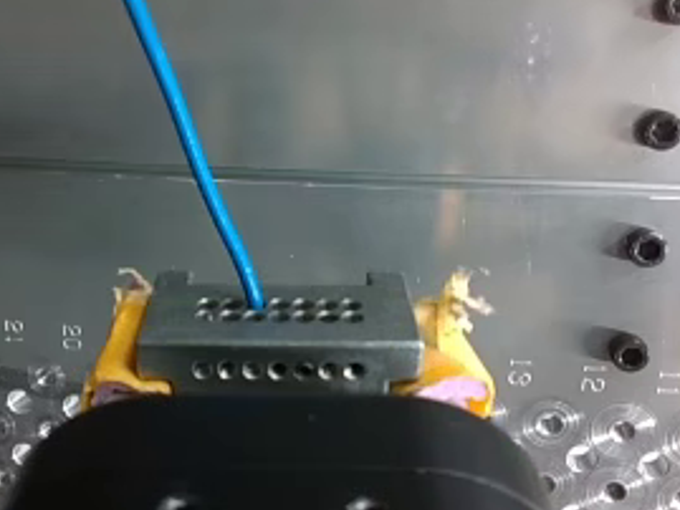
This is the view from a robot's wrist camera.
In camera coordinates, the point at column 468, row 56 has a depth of 20.4 cm.
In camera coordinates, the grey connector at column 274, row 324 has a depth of 11.9 cm.
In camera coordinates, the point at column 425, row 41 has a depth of 20.4 cm.
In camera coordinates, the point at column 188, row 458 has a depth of 7.7 cm.
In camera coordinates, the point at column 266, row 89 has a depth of 21.2 cm.
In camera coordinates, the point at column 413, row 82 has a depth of 20.7 cm.
